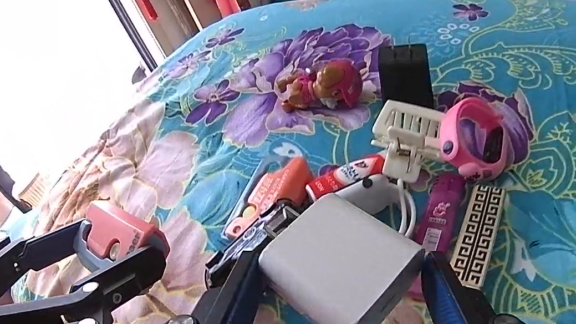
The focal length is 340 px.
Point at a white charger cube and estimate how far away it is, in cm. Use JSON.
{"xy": [339, 266], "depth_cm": 10.5}
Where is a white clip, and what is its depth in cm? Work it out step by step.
Location: (403, 128)
Opposite edges: (374, 136), (440, 149)
Size in the image = sqrt((440 - 374)^2 + (149 - 136)^2) = 67 px
Real size: about 4.3 cm
Depth = focal length * real size / size in the image = 340 * 4.3 / 67 = 21.8 cm
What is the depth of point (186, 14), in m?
1.37
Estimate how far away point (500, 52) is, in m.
0.29
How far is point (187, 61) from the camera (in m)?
0.47
